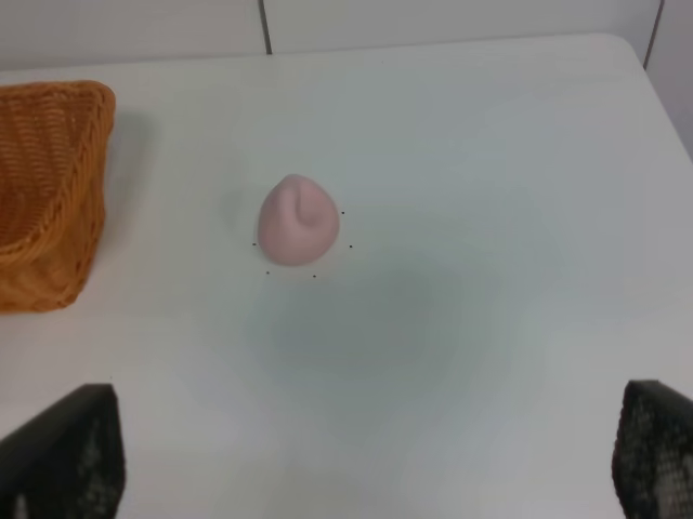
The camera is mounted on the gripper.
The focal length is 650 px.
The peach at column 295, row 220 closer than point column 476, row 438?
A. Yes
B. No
B. No
